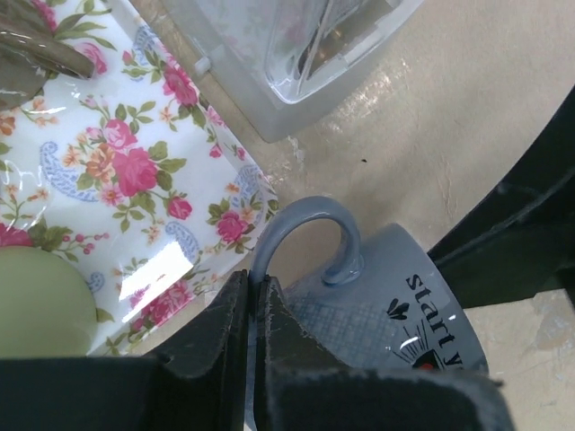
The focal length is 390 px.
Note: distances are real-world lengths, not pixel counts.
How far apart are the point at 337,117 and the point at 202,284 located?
0.122 m

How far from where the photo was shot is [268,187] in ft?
0.674

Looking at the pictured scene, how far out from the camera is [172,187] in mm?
212

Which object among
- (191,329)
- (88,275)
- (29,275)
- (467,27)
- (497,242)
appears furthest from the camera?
(467,27)

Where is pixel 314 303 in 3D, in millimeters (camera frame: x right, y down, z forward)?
(9, 32, 140)

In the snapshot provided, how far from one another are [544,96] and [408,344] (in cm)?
20.4

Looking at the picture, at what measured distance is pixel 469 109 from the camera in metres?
0.237

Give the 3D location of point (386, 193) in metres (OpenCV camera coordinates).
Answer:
(0.060, -0.013, 0.235)

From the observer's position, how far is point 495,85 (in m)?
0.238

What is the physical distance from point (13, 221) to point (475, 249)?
0.221 metres

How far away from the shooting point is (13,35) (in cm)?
15.4

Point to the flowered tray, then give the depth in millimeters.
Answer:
[132, 171], 208 millimeters

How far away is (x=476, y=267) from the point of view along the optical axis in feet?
0.435

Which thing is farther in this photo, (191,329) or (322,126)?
(322,126)

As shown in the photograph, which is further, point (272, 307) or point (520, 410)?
point (520, 410)

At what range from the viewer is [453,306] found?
4.97 inches

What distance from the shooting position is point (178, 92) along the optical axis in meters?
0.205

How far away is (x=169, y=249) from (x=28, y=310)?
74 millimetres
